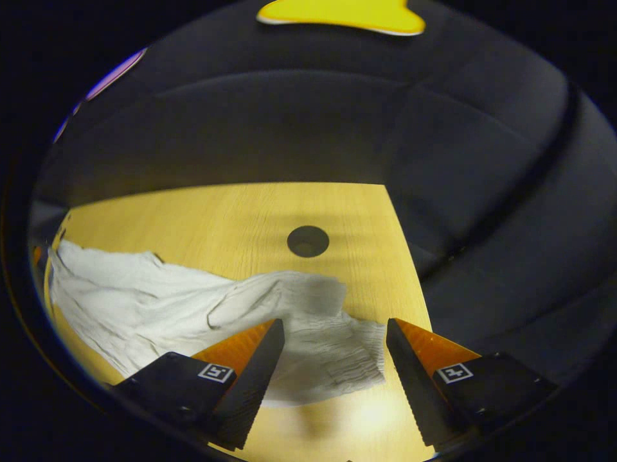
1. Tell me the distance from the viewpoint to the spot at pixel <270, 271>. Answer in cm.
19.2
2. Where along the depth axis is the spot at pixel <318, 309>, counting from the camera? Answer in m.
0.168
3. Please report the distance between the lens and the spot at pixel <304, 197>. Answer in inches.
10.4
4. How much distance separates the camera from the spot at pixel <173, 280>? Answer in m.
0.191
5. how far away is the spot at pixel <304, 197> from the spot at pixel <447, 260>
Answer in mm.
350
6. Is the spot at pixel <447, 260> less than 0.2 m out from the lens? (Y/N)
N.
